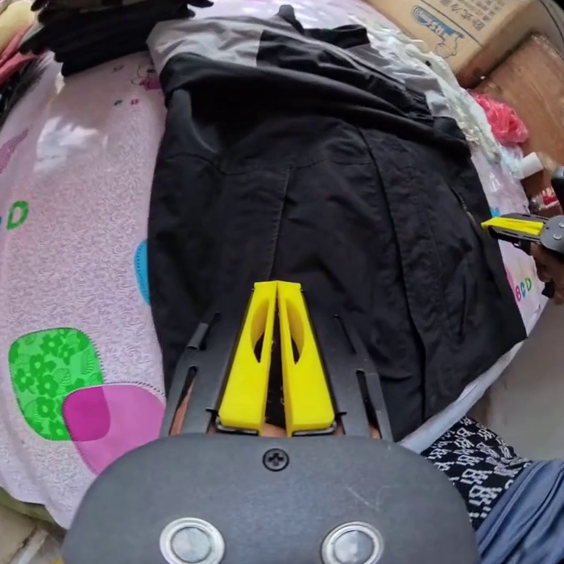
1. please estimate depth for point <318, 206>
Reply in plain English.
Roughly 23.4 cm.
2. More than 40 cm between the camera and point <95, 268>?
no
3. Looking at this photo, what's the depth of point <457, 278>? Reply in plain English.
Roughly 28.2 cm from the viewpoint.
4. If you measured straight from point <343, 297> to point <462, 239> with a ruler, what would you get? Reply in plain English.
That's roughly 25.0 cm.
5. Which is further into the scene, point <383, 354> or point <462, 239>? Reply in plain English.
Looks like point <462, 239>.
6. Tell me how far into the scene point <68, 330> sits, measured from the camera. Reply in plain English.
Around 16.2 cm.
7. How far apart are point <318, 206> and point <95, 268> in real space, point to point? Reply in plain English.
24.4 cm or so.
